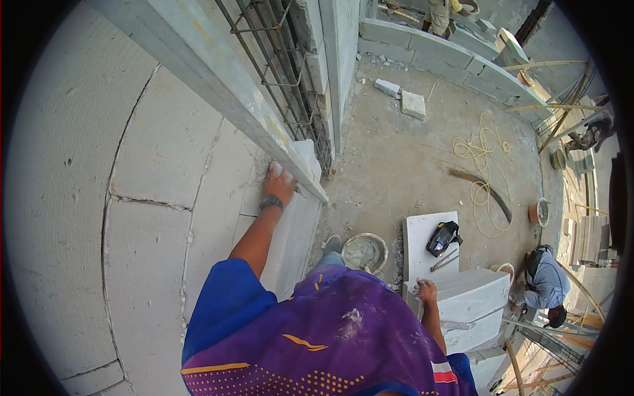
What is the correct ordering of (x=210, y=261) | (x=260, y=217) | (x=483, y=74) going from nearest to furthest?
(x=210, y=261) < (x=260, y=217) < (x=483, y=74)

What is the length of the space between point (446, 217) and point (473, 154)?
2.464ft

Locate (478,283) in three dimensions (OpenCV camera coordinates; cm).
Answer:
(91.3, 46.3, 80.2)

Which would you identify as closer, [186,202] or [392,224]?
[186,202]

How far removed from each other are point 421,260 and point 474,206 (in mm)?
718

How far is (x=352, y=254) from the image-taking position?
1250 millimetres

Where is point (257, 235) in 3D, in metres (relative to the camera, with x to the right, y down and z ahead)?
(-0.143, 0.080, 0.467)

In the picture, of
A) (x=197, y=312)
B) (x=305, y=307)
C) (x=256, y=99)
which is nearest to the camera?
(x=256, y=99)

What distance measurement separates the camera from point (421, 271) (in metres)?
1.111

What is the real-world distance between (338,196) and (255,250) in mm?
1021

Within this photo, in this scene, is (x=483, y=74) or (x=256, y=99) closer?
(x=256, y=99)

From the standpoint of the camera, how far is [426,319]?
1.552ft

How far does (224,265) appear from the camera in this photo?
0.358 m

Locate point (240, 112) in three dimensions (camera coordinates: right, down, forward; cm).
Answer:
(-7.5, -8.8, 17.7)

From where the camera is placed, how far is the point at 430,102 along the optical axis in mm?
1412

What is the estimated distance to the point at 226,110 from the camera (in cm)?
16.9

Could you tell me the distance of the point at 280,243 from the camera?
62.0 cm

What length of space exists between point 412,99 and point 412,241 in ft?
3.652

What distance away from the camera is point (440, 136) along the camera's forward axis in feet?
4.587

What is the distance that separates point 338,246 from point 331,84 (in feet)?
3.253

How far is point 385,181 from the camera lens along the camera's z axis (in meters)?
1.388

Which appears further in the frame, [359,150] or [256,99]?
[359,150]

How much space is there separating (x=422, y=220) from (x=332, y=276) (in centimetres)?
85.9
